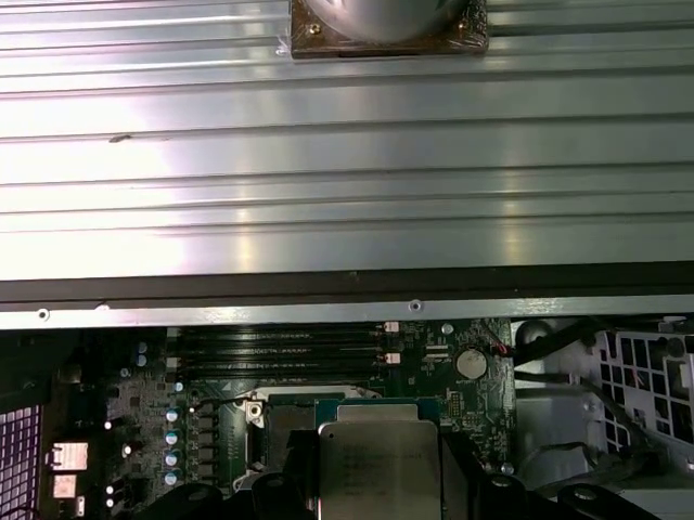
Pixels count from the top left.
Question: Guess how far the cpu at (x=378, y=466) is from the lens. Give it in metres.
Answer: The depth is 0.14 m.

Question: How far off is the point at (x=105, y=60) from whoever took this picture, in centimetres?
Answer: Looks like 36 cm.

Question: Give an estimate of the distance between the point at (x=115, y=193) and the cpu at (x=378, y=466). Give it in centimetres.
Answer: I'd say 31 cm.

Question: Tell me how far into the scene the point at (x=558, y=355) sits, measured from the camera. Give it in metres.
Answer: 0.31 m or so.

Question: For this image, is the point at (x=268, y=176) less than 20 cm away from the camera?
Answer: no

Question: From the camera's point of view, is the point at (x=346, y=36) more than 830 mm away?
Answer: no

